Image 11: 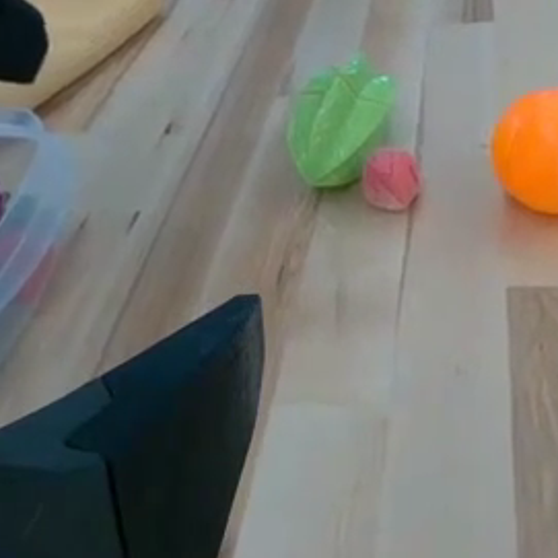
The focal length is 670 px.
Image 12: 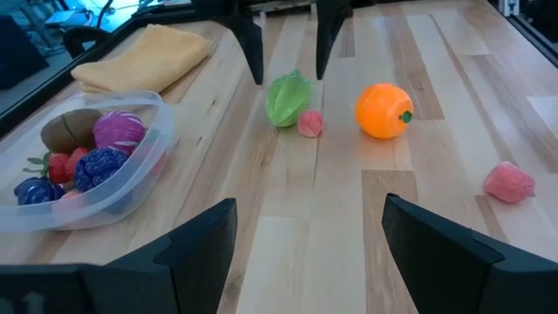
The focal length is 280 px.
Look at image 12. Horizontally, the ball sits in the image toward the left.
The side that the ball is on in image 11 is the right.
